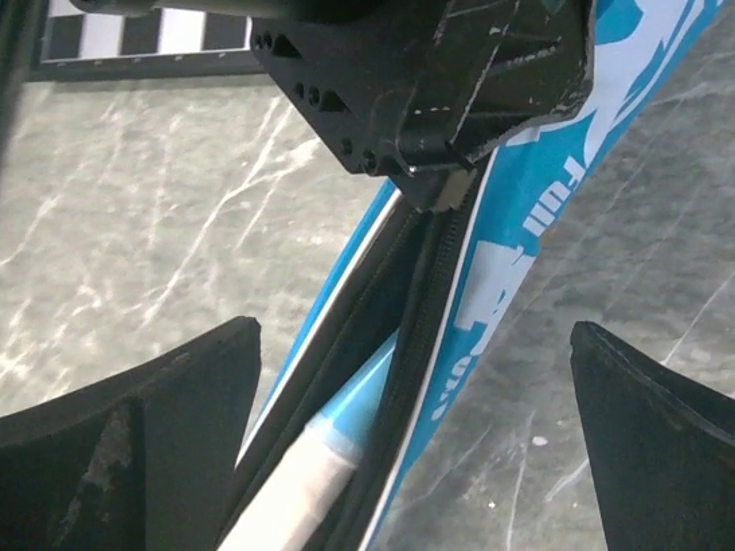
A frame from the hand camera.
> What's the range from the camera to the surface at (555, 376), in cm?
About 32.0 cm
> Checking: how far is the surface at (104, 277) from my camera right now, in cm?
About 45.0 cm
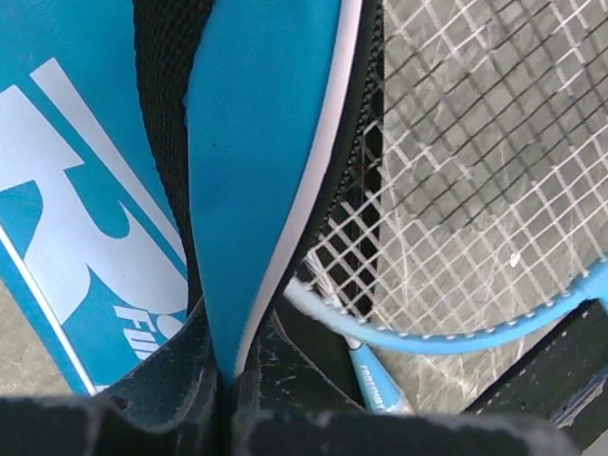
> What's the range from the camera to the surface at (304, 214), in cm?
About 8.9 cm
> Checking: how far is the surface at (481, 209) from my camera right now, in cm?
About 34.5 cm
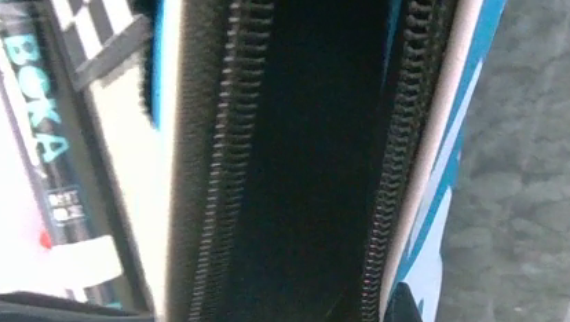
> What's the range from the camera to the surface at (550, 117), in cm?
About 22.4 cm
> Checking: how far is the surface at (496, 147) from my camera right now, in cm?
About 24.9 cm
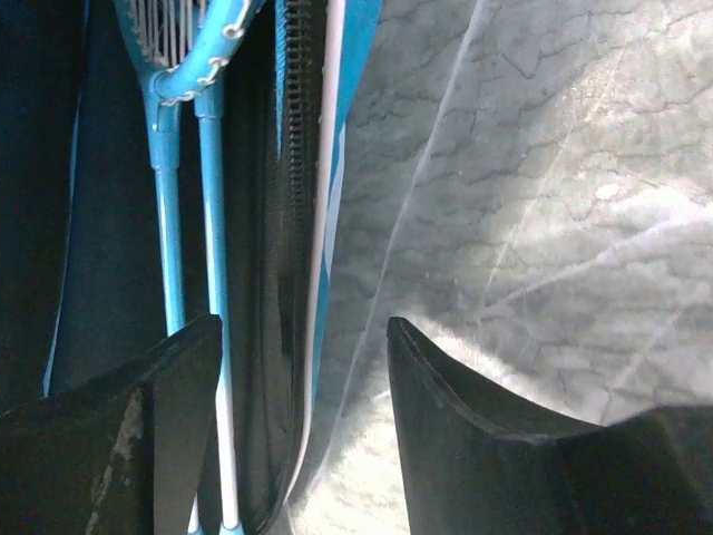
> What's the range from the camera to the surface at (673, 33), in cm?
About 10.4 cm
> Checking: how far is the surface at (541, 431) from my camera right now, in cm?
About 6.6 cm
